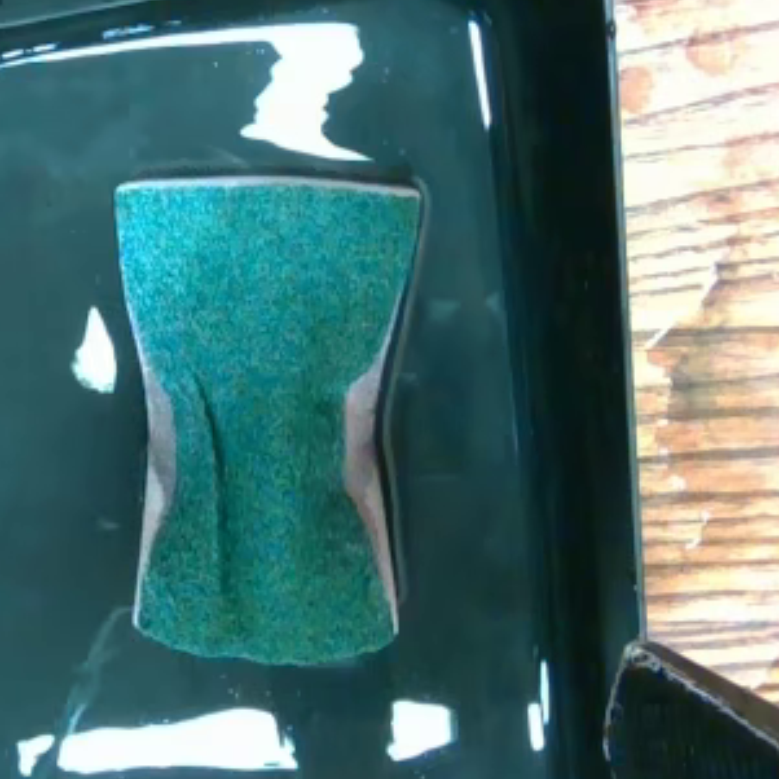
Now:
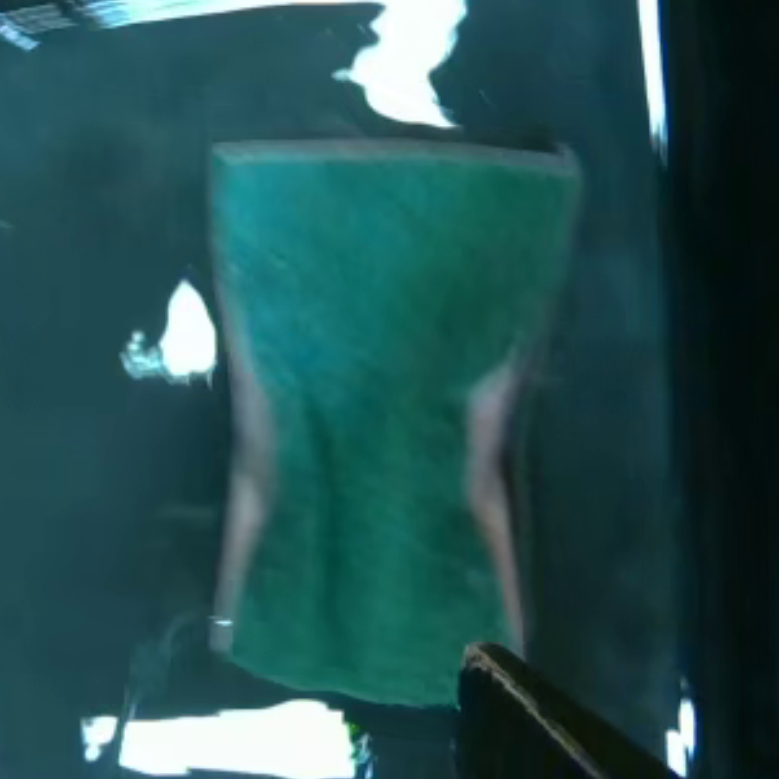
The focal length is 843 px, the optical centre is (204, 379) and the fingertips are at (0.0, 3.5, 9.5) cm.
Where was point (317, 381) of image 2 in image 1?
[210, 384]
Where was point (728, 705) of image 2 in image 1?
[570, 648]
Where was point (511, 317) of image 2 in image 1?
[372, 324]
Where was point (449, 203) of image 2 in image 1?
[313, 227]
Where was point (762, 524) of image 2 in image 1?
[587, 495]
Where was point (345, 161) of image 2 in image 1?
[225, 193]
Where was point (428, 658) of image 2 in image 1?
[313, 621]
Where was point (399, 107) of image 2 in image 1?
[280, 147]
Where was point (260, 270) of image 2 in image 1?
[157, 289]
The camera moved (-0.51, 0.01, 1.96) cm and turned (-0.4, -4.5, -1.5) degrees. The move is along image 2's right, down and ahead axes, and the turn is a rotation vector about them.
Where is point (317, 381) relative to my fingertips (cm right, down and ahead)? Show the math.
Same point in image 1: (210, 384)
Lens distortion: small
With the camera's turn undone = (210, 384) rotated by (0.4, 4.5, 1.5) degrees = (276, 379)
Disparity in x = 276 - 317 = -41 px
Pixels from centre = 276 - 204 = 72 px
Depth = (focal length × move right - pixels from centre × move ahead) / disparity = (843 × (-0.51) - 72 × 1.96) / (-41) = (-429.93 - 141.12) / (-41) = -571.05 / (-41) = 13.9 cm
Right of the camera = (x - centre x) × depth / focal length = (317 - 204) × 13.9 / 843 = 1.9 cm
Down from the camera = (y - centre y) × depth / focal length = (381 - 379) × 13.9 / 843 = 0.0 cm
From the fingertips = (right, down, depth) - fingertips = (1.9, 0.0, 13.9) - (0.0, 3.5, 9.5) = (1.9, -3.5, 4.4) cm
Would closing now pinch that exact spot? no
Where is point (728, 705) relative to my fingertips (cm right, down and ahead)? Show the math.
Same point in image 1: (570, 648)
Lens distortion: small
With the camera's turn undone = (570, 648) rotated by (0.4, 4.5, 1.5) degrees = (643, 662)
Disparity in x = 643 - 728 = -85 px
Pixels from centre = 643 - 204 = 439 px
Depth = (focal length × move right - pixels from centre × move ahead) / disparity = (843 × (-0.51) - 439 × 1.96) / (-85) = (-429.93 - 860.44) / (-85) = -1290.37 / (-85) = 15.2 cm
Right of the camera ≈ 9.6 cm
Down from the camera ≈ 6.0 cm
From the fingertips = (right, down, depth) - fingertips = (9.6, 6.0, 15.2) - (0.0, 3.5, 9.5) = (9.6, 2.5, 5.7) cm
Would closing now pinch that exact spot? no
